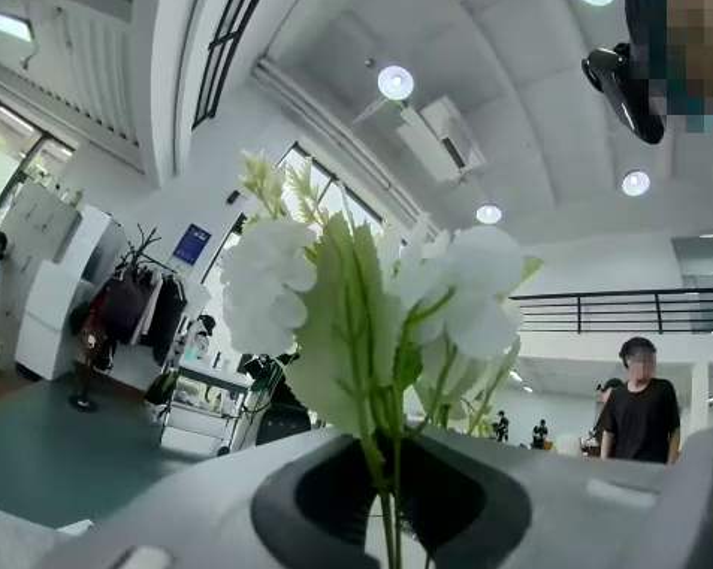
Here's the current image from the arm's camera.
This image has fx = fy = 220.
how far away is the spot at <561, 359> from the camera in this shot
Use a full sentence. Seen from the camera, the spot at <561, 359> lies at a depth of 2.882 meters.
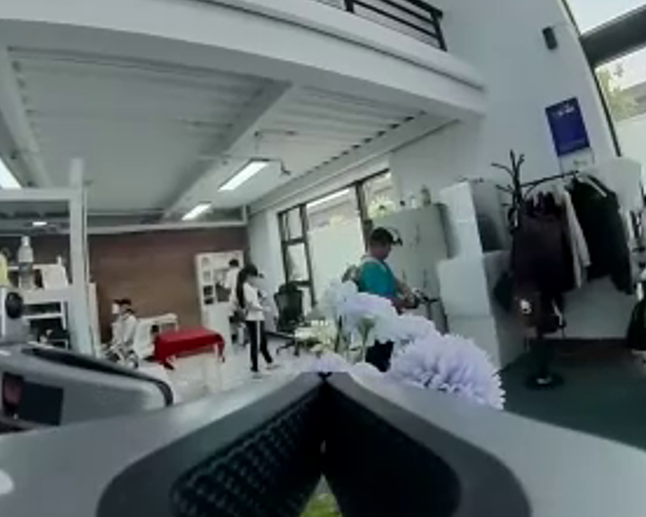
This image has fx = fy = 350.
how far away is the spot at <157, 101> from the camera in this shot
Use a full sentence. Seen from the camera, the spot at <157, 101> lies at a depth of 2.547 meters.
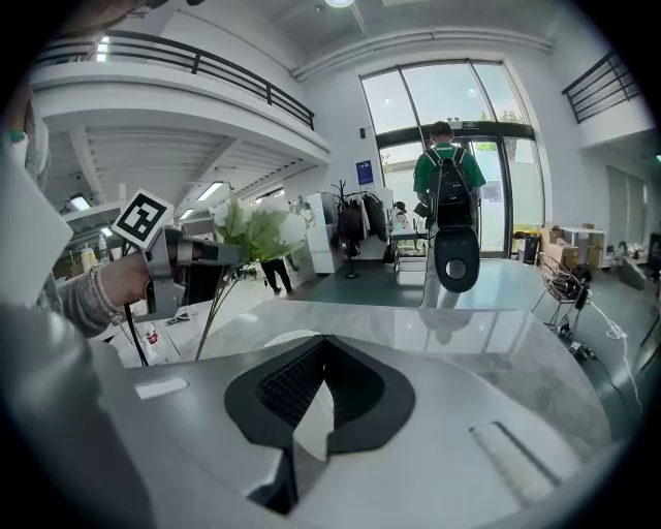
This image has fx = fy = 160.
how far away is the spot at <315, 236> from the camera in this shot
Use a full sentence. Seen from the camera, the spot at <315, 236> lies at a depth of 3.122 meters.
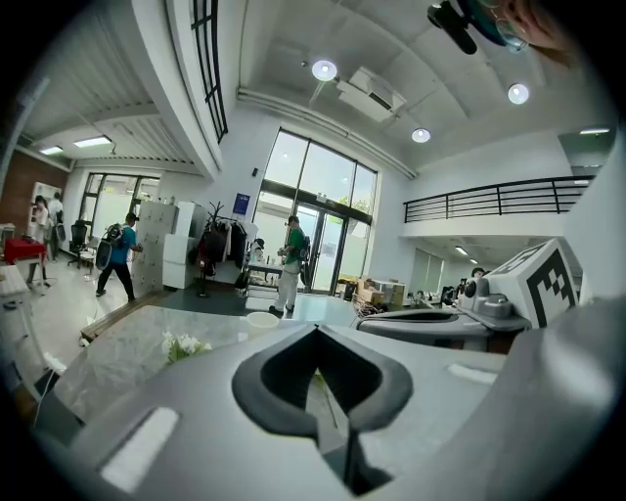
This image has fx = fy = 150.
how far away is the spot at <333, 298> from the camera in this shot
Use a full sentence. Seen from the camera, the spot at <333, 298> lies at a depth of 3.942 meters.
